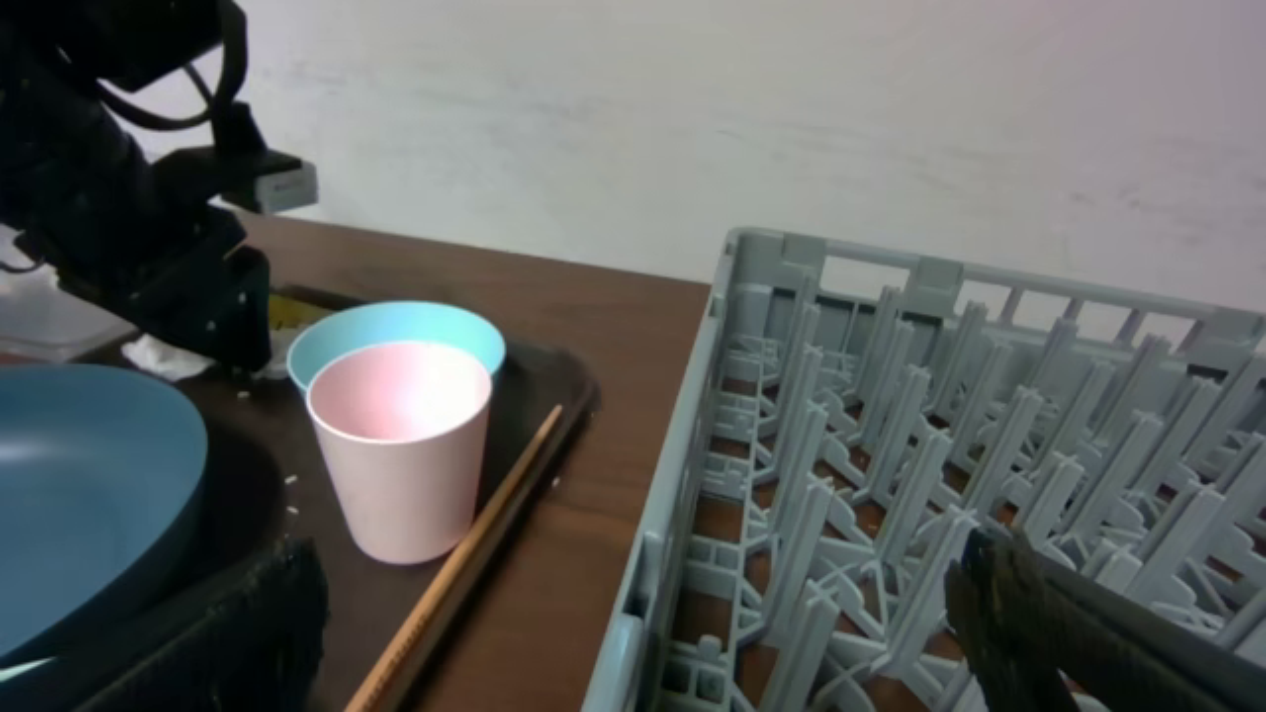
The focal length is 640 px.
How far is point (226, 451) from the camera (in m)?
0.346
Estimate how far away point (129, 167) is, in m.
0.296
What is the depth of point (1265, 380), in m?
0.401
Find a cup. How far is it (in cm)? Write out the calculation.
Location: (398, 394)
Edge pixels: (399, 343), (399, 562)
Size in pixels = 562 - 343 = 219 px
Physical size ≈ 9.9 cm
Distance = focal length · physical size / size in pixels = 640 · 9.9 / 219 = 28.9 cm
